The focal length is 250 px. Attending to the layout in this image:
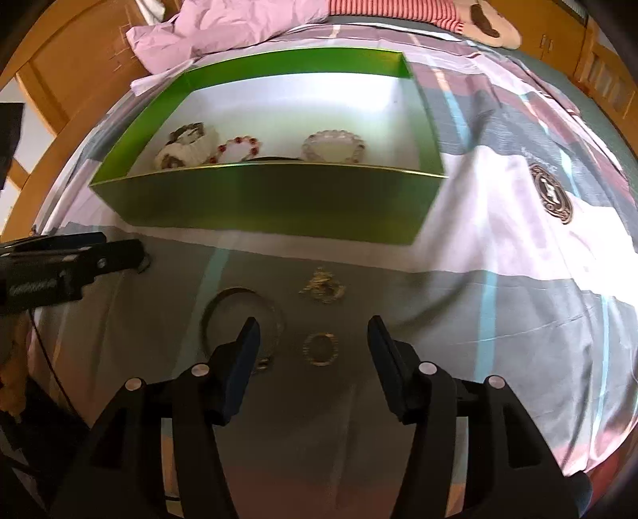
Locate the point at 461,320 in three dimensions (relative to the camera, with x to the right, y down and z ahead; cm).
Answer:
(9.7, 4.0, 13.9)

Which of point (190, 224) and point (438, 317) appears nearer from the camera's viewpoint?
point (438, 317)

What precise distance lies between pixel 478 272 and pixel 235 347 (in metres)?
0.163

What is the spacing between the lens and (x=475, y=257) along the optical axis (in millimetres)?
154

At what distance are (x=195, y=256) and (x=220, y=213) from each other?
0.045m

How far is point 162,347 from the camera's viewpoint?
0.496 feet

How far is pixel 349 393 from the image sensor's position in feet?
0.426

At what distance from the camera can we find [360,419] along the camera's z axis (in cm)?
12.2

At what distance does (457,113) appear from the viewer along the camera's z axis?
0.758 feet

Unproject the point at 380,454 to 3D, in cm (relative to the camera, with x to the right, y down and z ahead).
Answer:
(3.9, 11.7, 11.0)

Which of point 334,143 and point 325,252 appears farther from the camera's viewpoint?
point 334,143

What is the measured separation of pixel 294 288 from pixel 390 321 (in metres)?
0.066

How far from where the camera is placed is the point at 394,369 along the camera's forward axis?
0.078 m

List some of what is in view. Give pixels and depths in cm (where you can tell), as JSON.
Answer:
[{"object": "brooch", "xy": [323, 288], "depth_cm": 15.5}, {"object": "pink blanket", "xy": [239, 24]}, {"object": "bangle", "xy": [239, 319]}, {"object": "striped plush", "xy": [398, 8]}]

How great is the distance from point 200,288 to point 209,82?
0.879ft

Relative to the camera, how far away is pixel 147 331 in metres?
0.157

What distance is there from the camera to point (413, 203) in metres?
0.124
